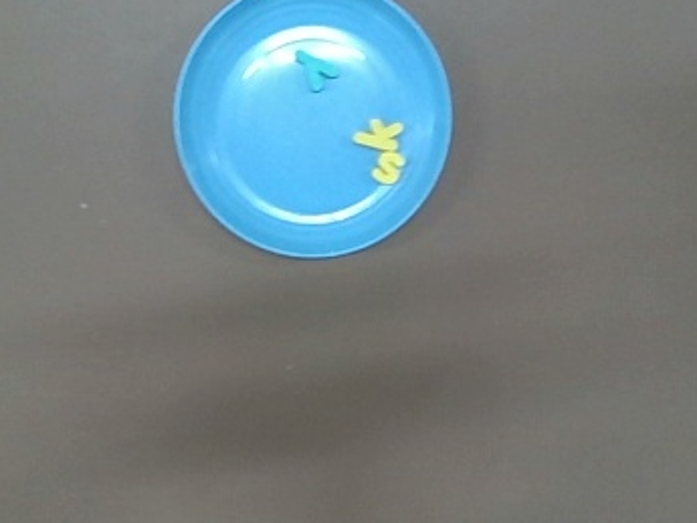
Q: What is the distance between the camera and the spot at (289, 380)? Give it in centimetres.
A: 62.6 centimetres
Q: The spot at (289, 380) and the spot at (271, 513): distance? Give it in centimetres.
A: 12.0 centimetres
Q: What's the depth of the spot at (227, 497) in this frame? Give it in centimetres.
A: 64.2 centimetres
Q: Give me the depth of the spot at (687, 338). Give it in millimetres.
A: 646 millimetres
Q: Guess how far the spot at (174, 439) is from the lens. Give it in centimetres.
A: 62.8 centimetres
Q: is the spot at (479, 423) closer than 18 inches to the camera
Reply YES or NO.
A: NO
